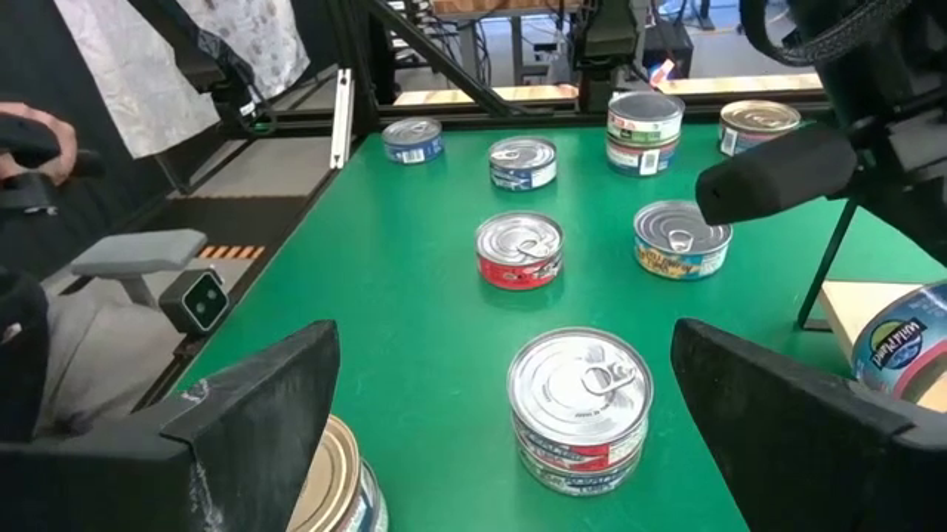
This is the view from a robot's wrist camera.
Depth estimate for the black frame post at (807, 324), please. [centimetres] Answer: Around 38 centimetres.
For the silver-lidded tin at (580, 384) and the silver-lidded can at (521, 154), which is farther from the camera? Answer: The silver-lidded can.
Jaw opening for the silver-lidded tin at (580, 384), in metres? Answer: Around 0.08 metres.
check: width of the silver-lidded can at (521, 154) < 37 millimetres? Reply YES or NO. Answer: NO.
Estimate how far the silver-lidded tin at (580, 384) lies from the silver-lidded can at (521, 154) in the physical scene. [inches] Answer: Around 15 inches.
